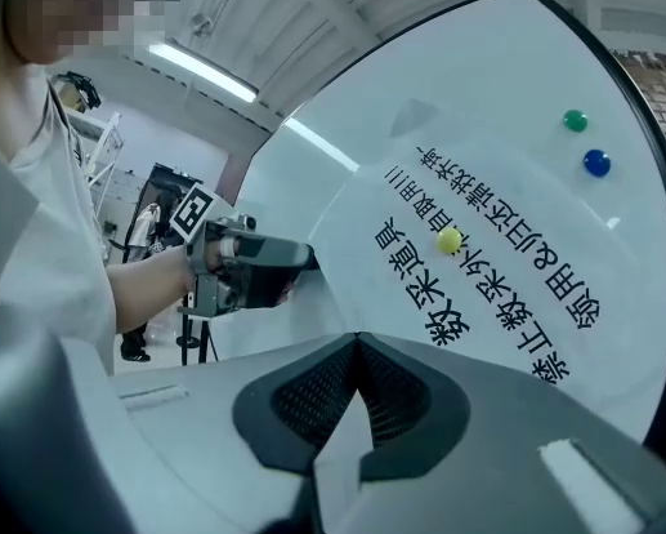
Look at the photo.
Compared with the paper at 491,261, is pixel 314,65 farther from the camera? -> Yes.
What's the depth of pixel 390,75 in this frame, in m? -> Roughly 0.206 m.
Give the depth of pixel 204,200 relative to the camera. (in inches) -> Roughly 9.0 in.
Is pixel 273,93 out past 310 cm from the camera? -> No.
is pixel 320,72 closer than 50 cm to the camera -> No.
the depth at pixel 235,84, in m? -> Roughly 1.103 m.
